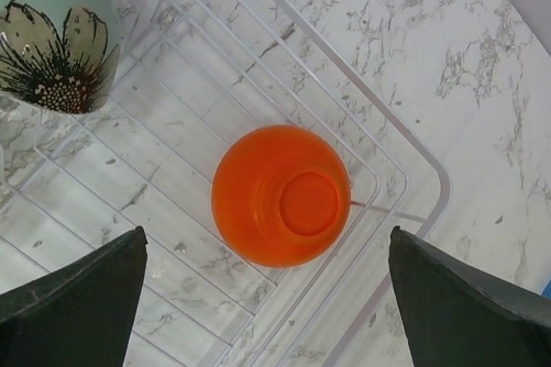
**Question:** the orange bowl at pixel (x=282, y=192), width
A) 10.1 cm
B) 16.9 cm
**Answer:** A

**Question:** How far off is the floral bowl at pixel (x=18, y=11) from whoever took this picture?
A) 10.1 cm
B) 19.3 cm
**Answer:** B

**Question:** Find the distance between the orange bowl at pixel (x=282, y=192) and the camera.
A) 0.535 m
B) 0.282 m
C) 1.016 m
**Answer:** B

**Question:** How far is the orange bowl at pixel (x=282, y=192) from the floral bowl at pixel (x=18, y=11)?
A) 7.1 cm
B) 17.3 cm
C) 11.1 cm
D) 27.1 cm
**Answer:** B

